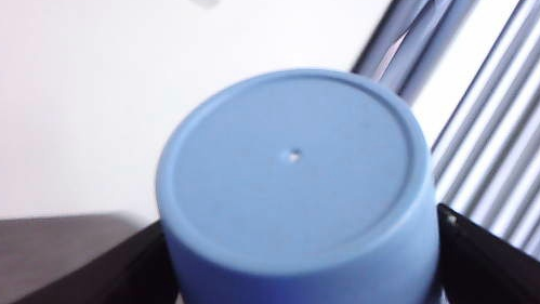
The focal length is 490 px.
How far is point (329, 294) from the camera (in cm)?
8.3
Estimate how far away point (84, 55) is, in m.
0.724
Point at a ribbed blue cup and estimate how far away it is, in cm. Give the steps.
Pixel: (295, 187)
Opposite edges: (167, 242), (436, 220)
Span in pixels = √((436 - 167)² + (242 - 220)²) = 270 px
Actual span ≈ 5.2 cm
Depth = focal length × actual span / span in pixels = 490 × 5.2 / 270 = 9.4 cm
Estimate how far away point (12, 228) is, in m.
0.757
